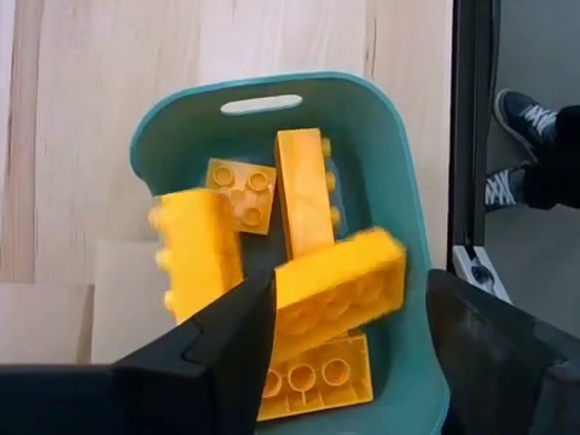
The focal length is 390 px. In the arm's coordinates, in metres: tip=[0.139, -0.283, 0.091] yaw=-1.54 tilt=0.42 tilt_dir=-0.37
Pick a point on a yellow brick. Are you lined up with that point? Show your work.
Yellow brick: pixel (338, 284)
Going straight down, the gripper lands at: (325, 274)
Error right in the image ≈ 0.005 m
Error up in the image ≈ -0.004 m
Image right, in the arm's axes = (cos(yaw), sin(yaw)) = (cos(-1.54), sin(-1.54)) = (0.031, -1.000)
Image up, in the arm's axes = (-sin(yaw), cos(yaw)) = (1.000, 0.031)
Move = error right × image right + error up × image up = 0.005 × (0.031, -1.000) + (-0.004) × (1.000, 0.031) = (-0.004, -0.005) m
Target = tip + move = (0.139, -0.283) + (-0.004, -0.005) = (0.135, -0.288) m
Distance to move = √((-0.004)² + (-0.005)²) = 0.006 m
Lined up (within 0.02 m)? 0.006 < 0.02, so yes
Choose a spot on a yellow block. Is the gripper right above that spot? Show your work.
Yellow block: pixel (199, 257)
Going straight down, the gripper lands at: (325, 274)
Error right in the image ≈ -0.049 m
Error up in the image ≈ 0.007 m
Image right, in the arm's axes = (cos(yaw), sin(yaw)) = (cos(-1.54), sin(-1.54)) = (0.031, -1.000)
Image up, in the arm's axes = (-sin(yaw), cos(yaw)) = (1.000, 0.031)
Move = error right × image right + error up × image up = -0.049 × (0.031, -1.000) + 0.007 × (1.000, 0.031) = (0.005, 0.049) m
Target = tip + move = (0.139, -0.283) + (0.005, 0.049) = (0.144, -0.234) m
Distance to move = √(0.005² + 0.049²) = 0.049 m
Lined up (within 0.02 m)? 0.049 ≥ 0.02, so no
